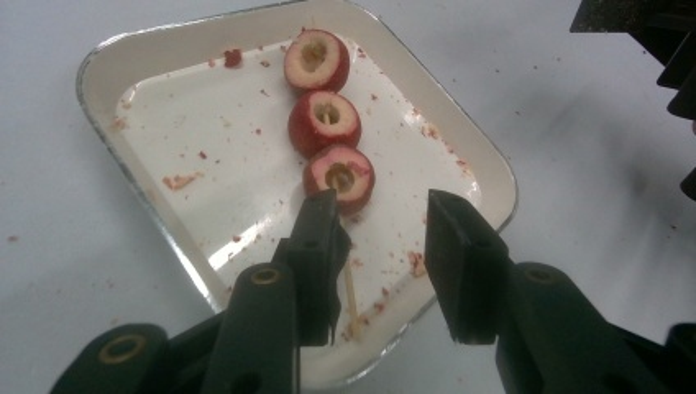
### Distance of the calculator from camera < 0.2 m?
Not in frame

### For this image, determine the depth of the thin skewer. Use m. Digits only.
0.138

